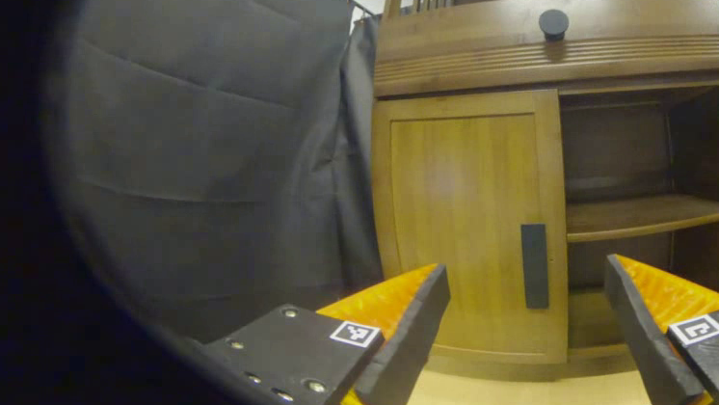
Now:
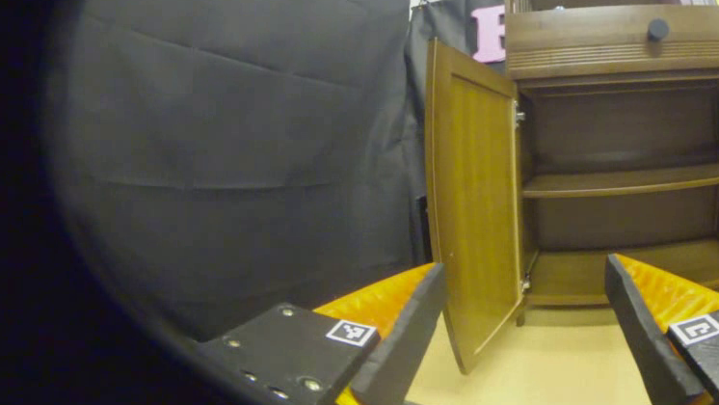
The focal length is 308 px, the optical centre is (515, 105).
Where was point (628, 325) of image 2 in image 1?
on the gripper
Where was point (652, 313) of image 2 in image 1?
on the gripper
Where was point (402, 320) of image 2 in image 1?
on the gripper
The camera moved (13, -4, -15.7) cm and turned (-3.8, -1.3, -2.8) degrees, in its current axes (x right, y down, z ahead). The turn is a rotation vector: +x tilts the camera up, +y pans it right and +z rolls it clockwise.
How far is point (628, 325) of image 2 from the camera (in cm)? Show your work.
Same point in image 1: it moves with the camera, so can't triangulate
Estimated depth ~ 9.2 cm
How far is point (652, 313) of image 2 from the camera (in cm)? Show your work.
Same point in image 1: it moves with the camera, so can't triangulate
Estimated depth ~ 8.7 cm
